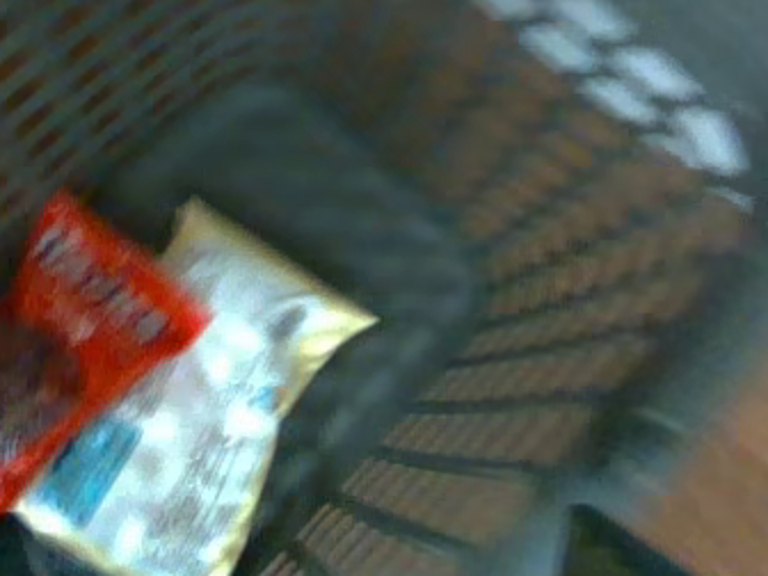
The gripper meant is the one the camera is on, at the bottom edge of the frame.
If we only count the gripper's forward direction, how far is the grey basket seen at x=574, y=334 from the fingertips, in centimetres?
23
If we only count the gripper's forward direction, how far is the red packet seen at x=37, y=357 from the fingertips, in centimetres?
28
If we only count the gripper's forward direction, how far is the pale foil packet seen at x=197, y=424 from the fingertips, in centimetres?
27
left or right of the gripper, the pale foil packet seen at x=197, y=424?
left
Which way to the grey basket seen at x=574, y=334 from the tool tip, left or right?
right
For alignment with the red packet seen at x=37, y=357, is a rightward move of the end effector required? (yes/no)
No
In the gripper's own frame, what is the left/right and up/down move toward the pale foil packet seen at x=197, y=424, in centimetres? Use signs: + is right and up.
-6, -18
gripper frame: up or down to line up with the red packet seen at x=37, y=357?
down
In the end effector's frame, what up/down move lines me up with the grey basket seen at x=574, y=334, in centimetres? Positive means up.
-10
